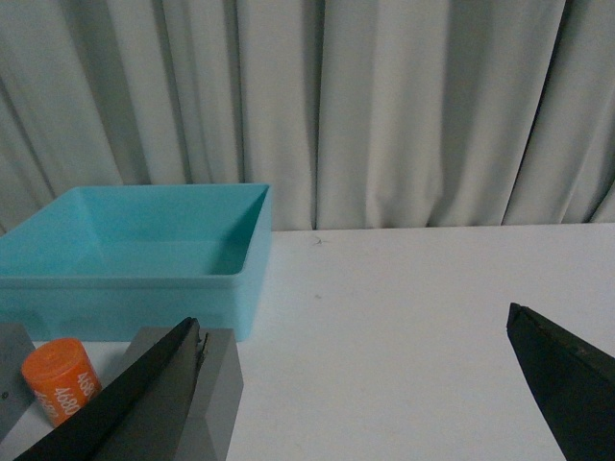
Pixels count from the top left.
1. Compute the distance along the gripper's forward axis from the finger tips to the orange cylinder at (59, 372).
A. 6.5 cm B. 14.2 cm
B
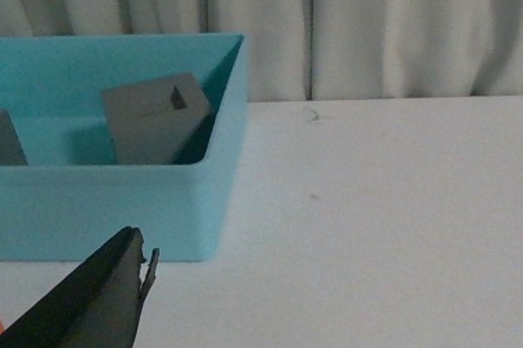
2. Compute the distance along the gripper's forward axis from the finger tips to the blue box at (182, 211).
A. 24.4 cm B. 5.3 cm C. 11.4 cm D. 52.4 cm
A
